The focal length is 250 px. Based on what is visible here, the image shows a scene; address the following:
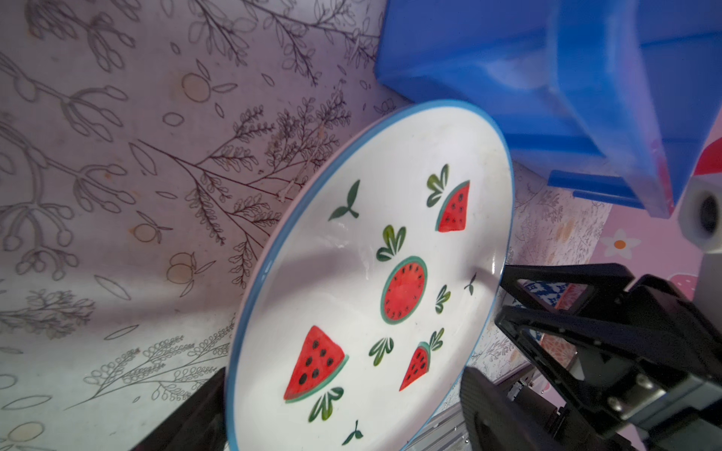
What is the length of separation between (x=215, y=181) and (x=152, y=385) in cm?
9.1

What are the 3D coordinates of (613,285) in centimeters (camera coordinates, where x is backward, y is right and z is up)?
(-18.1, 18.9, -3.2)

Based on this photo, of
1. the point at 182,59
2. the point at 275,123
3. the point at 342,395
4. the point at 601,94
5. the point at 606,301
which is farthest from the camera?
the point at 606,301

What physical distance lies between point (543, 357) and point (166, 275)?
0.727ft

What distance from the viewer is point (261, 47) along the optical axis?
0.335ft

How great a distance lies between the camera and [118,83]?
83mm

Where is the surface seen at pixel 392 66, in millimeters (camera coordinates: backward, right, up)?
(-119, 20, 75)

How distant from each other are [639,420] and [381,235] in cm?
17.2

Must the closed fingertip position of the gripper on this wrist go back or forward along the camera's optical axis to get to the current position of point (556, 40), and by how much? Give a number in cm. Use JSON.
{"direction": "back", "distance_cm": 3.4}

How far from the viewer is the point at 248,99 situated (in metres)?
0.10

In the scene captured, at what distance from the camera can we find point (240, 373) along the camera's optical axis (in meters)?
0.08

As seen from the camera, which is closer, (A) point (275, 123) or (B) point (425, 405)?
(A) point (275, 123)

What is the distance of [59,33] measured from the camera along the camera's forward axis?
0.241 ft

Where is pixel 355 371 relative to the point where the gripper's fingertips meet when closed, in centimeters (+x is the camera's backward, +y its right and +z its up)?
(-5.1, 0.3, -2.1)

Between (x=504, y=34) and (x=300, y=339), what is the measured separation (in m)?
0.12

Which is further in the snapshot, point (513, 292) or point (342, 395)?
point (513, 292)

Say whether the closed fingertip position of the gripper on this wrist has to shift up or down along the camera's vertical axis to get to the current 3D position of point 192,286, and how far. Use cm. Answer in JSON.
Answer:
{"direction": "up", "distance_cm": 3.0}

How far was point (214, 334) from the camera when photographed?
125mm

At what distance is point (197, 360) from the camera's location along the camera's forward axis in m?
0.12

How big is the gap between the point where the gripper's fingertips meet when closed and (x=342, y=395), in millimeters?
58

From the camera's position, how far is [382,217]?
118 millimetres

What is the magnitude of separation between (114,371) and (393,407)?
0.16 metres

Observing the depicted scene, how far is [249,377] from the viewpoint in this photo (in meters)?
0.08

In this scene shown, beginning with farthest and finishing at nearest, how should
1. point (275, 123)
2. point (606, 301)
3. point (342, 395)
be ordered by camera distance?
point (606, 301)
point (342, 395)
point (275, 123)

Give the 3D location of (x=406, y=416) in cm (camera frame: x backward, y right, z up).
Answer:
(-19.1, 4.2, -12.8)

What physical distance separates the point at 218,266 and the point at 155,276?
23 mm

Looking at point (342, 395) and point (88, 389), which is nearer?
point (88, 389)
